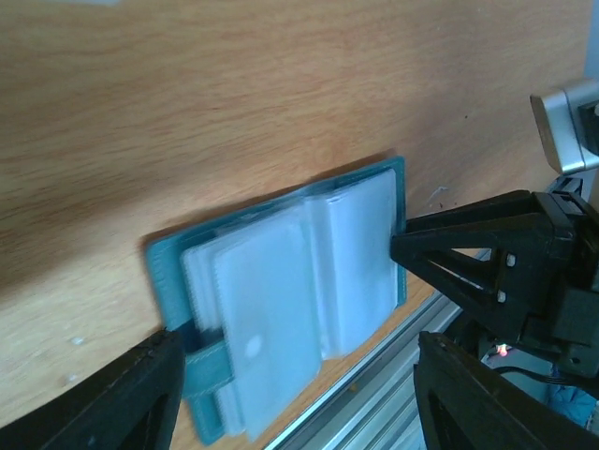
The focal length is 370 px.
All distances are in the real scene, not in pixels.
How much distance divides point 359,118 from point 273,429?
0.178 metres

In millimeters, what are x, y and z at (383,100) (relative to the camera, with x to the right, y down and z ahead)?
(50, -70, 209)

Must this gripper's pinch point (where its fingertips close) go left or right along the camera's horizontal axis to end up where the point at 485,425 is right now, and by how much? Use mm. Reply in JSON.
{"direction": "right", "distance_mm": 33}

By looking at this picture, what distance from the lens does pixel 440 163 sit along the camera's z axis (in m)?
0.267

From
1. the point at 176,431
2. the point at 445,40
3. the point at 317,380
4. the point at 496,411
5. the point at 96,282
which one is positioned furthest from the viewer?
the point at 445,40

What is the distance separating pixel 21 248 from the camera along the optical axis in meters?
0.110

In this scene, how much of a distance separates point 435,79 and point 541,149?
0.819 feet

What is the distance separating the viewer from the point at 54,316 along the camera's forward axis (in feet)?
0.391

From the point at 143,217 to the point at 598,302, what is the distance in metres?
0.188

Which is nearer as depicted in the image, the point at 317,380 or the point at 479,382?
the point at 479,382

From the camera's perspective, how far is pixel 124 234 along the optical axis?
0.423 feet

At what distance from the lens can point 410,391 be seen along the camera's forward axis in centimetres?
30.5

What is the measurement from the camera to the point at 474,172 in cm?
30.7

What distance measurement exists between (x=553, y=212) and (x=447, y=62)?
0.124m

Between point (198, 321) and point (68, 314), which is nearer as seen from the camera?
point (68, 314)

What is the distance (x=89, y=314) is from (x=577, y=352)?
205mm

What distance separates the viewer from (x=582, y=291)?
0.155 meters

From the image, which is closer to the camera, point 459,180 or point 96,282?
point 96,282

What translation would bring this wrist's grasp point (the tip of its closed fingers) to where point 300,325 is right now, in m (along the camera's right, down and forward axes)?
(0.001, 0.017, 0.084)

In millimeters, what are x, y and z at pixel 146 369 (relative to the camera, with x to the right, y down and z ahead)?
(-32, 31, 77)

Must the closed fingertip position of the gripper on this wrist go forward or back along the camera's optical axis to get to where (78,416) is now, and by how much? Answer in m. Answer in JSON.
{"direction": "back", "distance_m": 0.039}

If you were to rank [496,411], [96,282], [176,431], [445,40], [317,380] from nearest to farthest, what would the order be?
1. [496,411]
2. [96,282]
3. [176,431]
4. [317,380]
5. [445,40]

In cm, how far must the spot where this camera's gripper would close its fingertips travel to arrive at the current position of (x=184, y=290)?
6.4

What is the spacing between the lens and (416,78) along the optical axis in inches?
8.92

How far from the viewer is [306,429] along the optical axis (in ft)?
0.780

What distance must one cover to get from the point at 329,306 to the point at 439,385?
11.4 cm

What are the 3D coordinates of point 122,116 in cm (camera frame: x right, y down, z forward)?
(-5.8, -3.5, 12.1)
